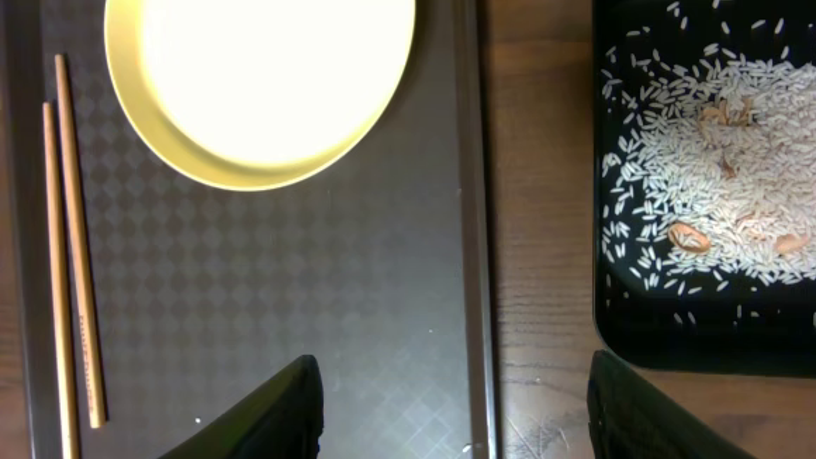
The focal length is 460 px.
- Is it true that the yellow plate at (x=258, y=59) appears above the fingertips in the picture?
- Yes.
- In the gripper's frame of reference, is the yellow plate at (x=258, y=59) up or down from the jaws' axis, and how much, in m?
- 0.049 m up.
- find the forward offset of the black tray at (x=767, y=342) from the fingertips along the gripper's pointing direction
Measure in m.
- About 0.105 m.
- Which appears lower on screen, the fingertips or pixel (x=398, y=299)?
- The fingertips.
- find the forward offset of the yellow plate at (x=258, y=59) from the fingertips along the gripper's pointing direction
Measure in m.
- About 0.207 m.
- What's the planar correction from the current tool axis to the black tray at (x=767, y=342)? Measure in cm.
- 15.5 cm right; 7.1 cm down.
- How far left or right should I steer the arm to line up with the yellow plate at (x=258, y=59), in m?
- 0.110 m left.
